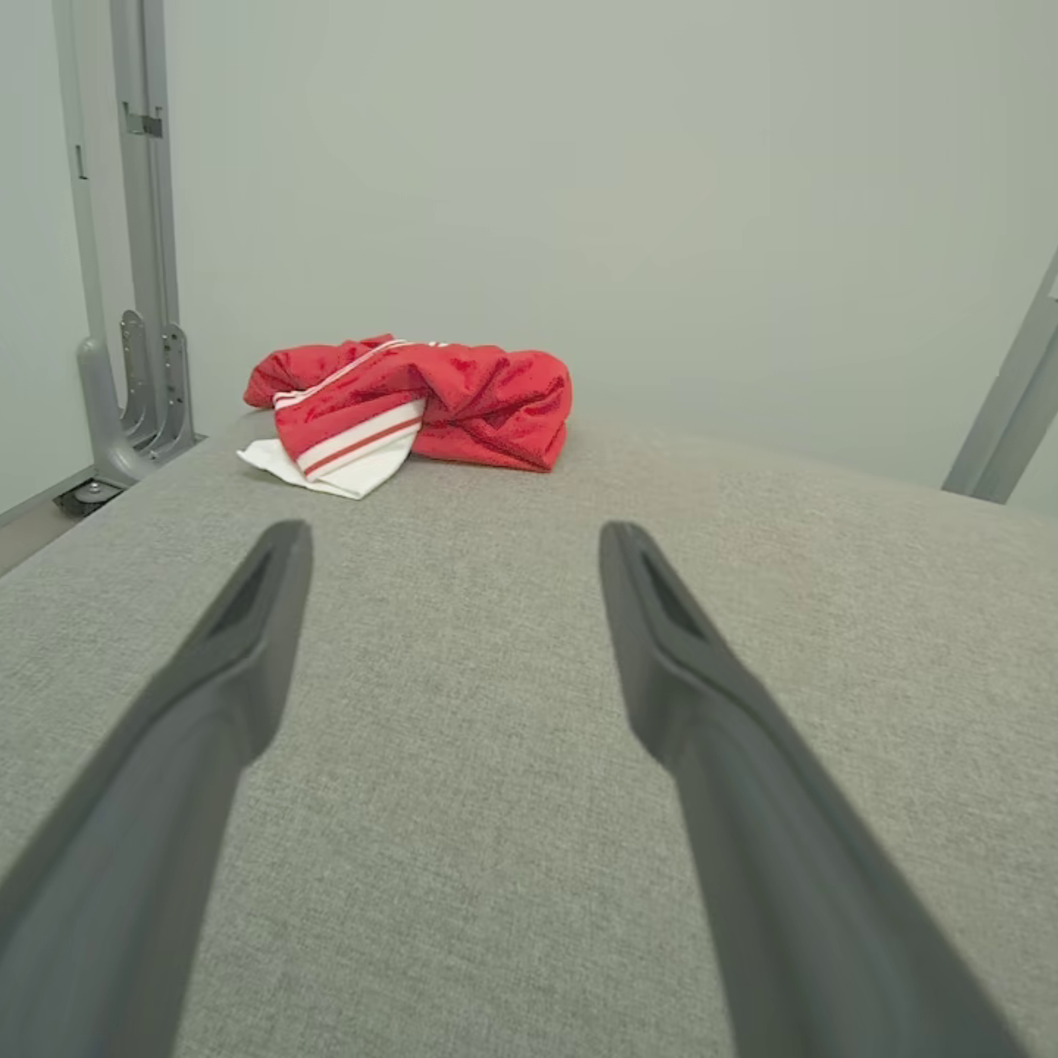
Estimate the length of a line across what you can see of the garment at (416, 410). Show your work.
Real size ≈ 17.0 cm
Opposite edges: (278, 429), (571, 389)
Size in the image = √((571 - 278)² + (429 - 389)²) = 296 px
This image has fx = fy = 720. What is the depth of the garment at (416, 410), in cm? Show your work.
Distance = focal length × real size / size in the image = 720 × 17.0 / 296 = 41.4 cm
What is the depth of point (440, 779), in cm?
23.9
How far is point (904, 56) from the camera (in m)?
0.58
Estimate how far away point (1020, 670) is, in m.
0.31
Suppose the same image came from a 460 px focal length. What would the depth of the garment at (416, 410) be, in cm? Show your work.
Distance = focal length × real size / size in the image = 460 × 17.0 / 296 = 26.4 cm
